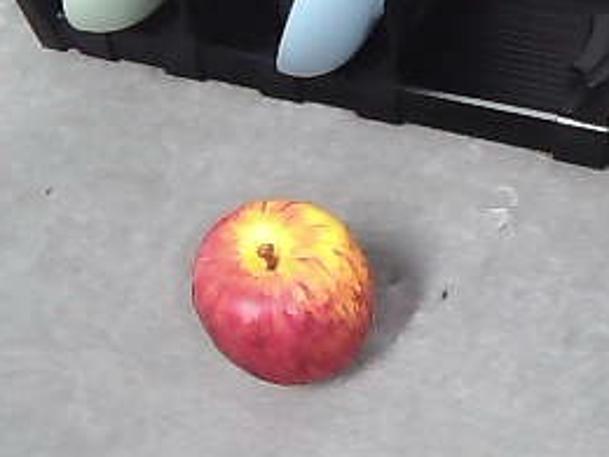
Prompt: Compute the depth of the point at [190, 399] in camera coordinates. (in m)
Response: About 0.455m.

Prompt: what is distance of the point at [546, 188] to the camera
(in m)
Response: Estimated at 0.479m.

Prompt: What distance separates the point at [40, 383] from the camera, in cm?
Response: It's 47.6cm away.

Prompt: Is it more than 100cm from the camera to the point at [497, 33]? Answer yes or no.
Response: no

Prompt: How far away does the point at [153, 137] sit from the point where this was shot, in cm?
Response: I'd say 54.9cm.

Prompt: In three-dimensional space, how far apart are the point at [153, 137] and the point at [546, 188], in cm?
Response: About 20.1cm, straight-line.

